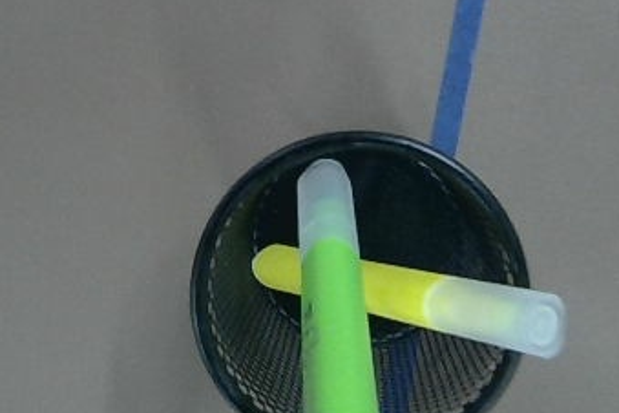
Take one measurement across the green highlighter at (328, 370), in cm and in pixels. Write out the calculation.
Real size ≈ 1.5 cm
Opposite edges: (303, 373), (374, 365)
Apparent size = √((374 − 303)² + (373 − 365)²) = 71 px
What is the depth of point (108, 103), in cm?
32.4
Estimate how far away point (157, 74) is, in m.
0.322
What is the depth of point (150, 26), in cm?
32.1
